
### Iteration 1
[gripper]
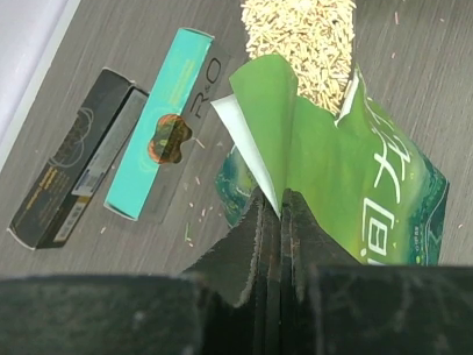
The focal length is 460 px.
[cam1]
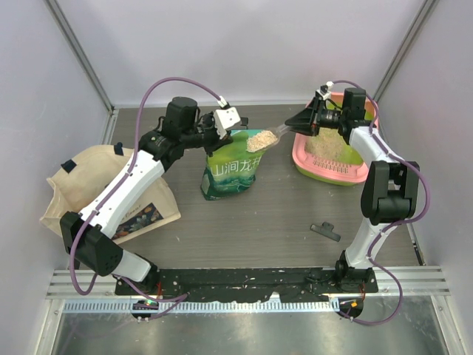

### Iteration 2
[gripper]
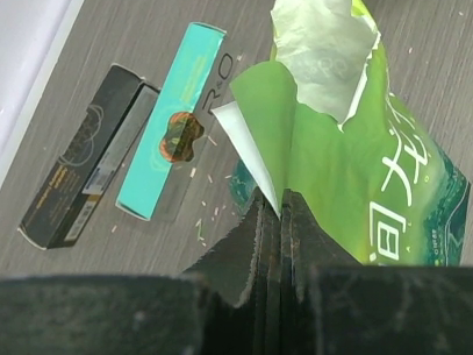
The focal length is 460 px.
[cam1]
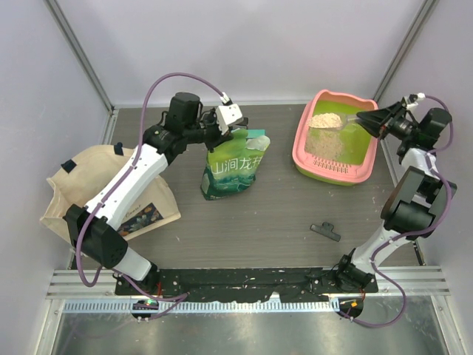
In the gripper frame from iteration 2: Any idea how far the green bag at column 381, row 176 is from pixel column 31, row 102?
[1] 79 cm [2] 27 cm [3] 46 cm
[3]
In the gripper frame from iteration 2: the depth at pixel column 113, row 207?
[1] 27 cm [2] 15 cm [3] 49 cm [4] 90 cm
[3]
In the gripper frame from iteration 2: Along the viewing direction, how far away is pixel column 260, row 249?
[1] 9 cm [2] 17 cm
[1]
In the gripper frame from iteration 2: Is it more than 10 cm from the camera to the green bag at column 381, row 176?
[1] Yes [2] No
[1]
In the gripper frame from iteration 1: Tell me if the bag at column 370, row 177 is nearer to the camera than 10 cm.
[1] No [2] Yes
[1]
